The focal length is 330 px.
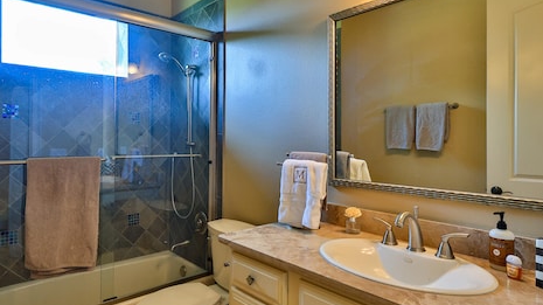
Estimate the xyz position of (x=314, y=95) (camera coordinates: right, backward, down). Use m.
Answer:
(0.22, -1.72, -0.30)

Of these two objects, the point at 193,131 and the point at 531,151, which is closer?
the point at 531,151

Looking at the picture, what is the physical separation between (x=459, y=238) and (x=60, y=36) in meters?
2.46

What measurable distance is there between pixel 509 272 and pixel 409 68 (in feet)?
2.66

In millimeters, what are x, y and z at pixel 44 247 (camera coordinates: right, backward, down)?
(-1367, -1902, 568)

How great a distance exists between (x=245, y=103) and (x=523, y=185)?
151 cm

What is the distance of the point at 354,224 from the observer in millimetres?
1483

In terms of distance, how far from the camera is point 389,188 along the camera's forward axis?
144cm

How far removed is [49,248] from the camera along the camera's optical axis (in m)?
1.91

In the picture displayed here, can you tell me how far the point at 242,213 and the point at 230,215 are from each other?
0.48ft

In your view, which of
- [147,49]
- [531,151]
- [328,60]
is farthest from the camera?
[147,49]

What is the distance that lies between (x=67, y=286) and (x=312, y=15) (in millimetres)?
2186

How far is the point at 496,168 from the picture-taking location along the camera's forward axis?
3.84 ft

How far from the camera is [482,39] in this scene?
1198 millimetres

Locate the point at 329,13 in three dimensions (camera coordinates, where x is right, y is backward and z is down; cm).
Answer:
(29, -164, -71)

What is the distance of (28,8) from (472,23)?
226 centimetres

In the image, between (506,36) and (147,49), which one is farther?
(147,49)

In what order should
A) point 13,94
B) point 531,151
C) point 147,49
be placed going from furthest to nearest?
point 147,49
point 13,94
point 531,151

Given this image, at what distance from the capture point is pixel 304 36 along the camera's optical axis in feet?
5.81

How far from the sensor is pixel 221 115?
239cm

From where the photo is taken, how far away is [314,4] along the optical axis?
1.71 m

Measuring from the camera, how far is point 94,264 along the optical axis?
208cm
